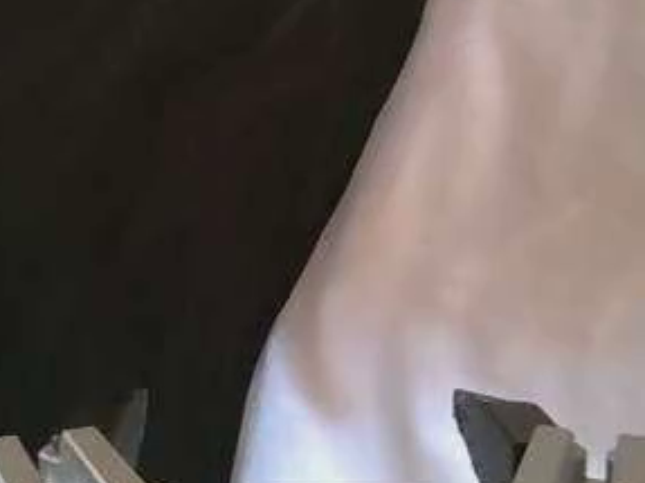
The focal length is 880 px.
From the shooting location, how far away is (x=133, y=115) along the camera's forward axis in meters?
0.37

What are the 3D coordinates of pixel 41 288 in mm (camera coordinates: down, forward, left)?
(17, 307, 100)

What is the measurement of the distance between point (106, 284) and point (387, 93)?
0.482ft

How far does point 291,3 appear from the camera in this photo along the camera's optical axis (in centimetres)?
43.0

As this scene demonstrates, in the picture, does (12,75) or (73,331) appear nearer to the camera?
(73,331)

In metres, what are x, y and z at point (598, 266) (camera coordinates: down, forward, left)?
(0.008, 0.304, -0.093)

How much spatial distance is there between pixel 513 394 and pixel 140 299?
126mm

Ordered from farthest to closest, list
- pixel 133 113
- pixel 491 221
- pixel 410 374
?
pixel 133 113 > pixel 491 221 > pixel 410 374

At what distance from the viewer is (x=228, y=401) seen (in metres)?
0.27

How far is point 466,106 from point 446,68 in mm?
30

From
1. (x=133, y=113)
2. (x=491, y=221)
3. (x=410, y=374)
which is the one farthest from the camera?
(x=133, y=113)

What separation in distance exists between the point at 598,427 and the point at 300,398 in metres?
0.09

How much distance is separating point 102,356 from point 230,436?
0.05 meters

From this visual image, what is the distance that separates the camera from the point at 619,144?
342 mm

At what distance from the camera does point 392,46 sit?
1.306 feet

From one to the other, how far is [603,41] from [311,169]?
0.15 meters

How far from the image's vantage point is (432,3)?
42.9 cm

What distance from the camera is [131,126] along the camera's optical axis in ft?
1.19

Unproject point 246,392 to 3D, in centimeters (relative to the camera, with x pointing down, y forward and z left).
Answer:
(4.7, 27.5, 2.4)

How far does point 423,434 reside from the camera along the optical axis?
26.4 cm

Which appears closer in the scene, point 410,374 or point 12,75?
point 410,374

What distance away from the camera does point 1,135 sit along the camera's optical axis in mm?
361

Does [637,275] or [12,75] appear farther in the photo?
[12,75]
